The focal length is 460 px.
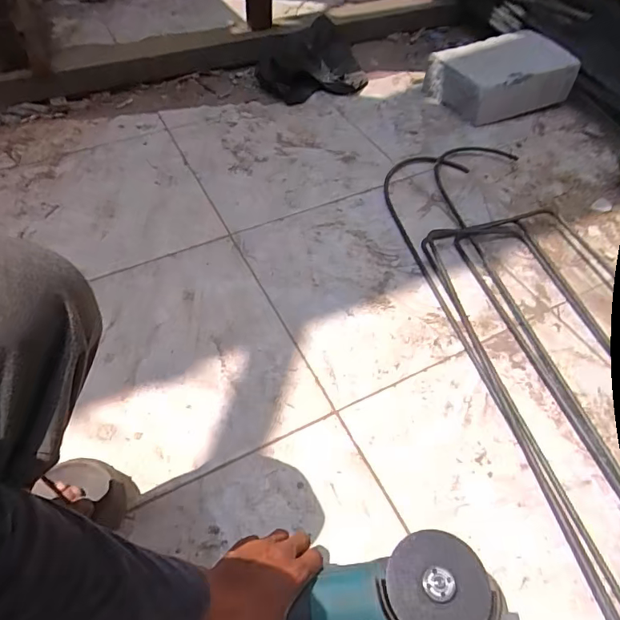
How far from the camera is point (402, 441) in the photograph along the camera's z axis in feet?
2.01

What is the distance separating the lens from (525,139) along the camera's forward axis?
1.06 m

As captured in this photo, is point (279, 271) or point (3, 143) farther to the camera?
point (3, 143)

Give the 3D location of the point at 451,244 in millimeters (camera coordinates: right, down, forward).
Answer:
(258, -119, 847)

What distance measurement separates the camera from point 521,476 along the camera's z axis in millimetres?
585

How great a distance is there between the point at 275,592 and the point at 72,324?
29.4cm

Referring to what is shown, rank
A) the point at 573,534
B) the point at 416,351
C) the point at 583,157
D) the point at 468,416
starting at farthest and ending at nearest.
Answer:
the point at 583,157
the point at 416,351
the point at 468,416
the point at 573,534

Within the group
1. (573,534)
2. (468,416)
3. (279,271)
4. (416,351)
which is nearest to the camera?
(573,534)

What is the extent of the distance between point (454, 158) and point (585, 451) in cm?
64.9

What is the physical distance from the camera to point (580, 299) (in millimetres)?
773

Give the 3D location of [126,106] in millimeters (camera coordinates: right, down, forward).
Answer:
(-457, -507, 1162)

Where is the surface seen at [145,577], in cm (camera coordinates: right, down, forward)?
(-12.2, 19.8, 34.5)

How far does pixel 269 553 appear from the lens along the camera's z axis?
0.45m

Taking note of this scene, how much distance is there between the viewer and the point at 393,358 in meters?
0.69

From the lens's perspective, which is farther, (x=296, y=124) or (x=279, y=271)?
(x=296, y=124)

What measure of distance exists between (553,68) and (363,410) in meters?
0.95

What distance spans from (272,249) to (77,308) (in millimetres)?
543

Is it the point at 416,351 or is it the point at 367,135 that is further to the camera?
the point at 367,135

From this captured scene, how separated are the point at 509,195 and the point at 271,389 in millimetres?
636

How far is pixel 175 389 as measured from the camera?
0.66m

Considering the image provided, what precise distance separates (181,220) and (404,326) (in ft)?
1.50

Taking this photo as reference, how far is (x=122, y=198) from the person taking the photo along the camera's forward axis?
913 millimetres

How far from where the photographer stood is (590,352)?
2.308 feet
